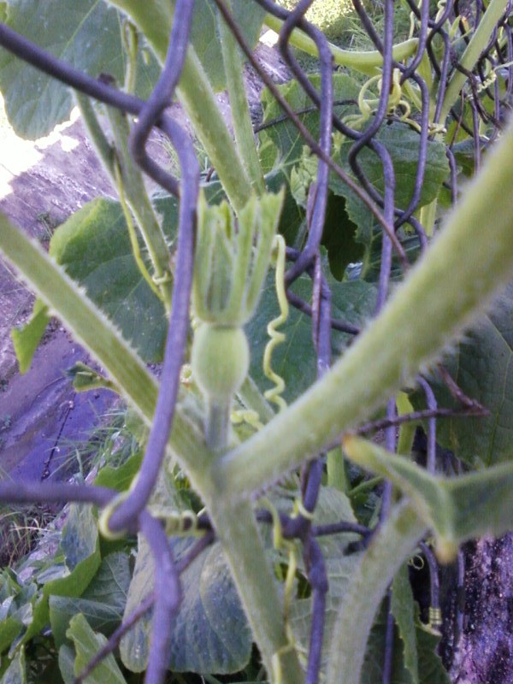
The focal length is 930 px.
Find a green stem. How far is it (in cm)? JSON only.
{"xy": [130, 186], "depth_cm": 25.5}
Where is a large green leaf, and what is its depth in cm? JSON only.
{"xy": [103, 280], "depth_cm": 41.0}
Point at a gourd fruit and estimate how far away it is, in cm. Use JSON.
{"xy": [220, 360], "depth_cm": 21.7}
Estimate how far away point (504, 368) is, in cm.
39.2
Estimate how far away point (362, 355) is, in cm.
19.3
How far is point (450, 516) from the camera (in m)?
0.192
